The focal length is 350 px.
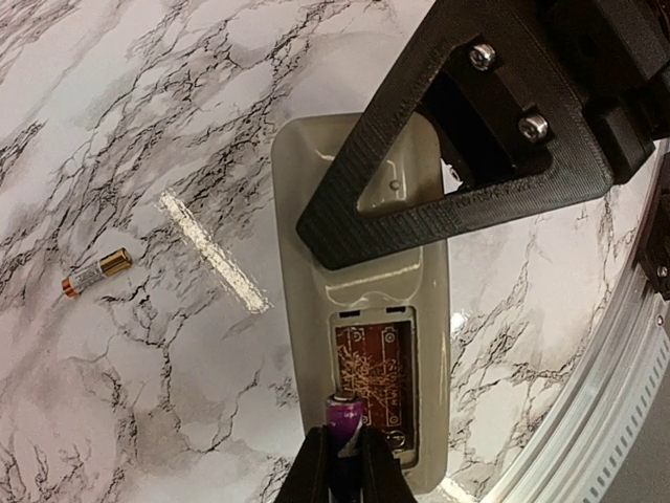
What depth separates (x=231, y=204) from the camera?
0.610 ft

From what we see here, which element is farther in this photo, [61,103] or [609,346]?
[609,346]

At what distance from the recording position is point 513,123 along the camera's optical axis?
0.076m

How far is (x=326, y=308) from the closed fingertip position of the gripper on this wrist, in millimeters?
40

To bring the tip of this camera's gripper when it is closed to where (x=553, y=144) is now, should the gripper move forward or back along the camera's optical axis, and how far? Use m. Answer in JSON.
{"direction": "back", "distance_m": 0.023}

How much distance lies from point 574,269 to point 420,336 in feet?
0.666

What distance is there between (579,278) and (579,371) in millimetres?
70

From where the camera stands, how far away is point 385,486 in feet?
0.205

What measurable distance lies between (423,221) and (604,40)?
6.4cm

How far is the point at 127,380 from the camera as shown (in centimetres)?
15.6

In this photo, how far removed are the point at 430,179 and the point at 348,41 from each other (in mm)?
191

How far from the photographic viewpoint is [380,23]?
0.771 ft

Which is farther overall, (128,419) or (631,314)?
(631,314)

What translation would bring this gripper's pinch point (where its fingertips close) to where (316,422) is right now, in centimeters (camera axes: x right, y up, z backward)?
(-0.9, 0.3, -0.7)

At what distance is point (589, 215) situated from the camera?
24.3cm

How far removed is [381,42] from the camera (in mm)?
231

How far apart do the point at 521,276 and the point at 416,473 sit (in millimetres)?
161

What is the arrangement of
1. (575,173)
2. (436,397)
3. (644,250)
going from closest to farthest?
(575,173) → (436,397) → (644,250)

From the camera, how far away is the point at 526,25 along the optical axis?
0.064m

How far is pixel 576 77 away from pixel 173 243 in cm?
18.8

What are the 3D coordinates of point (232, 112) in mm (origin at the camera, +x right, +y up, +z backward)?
(-66, 89, -196)

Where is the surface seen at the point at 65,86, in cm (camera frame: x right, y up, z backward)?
(-19.4, 12.1, -17.6)

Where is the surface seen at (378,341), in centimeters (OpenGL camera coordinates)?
(1.1, -2.3, -9.9)

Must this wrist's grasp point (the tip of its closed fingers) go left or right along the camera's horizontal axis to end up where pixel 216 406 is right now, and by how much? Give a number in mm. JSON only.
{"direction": "left", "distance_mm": 66}

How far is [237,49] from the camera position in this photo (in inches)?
8.08

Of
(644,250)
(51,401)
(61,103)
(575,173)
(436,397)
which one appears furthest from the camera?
(644,250)

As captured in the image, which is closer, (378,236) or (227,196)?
(378,236)
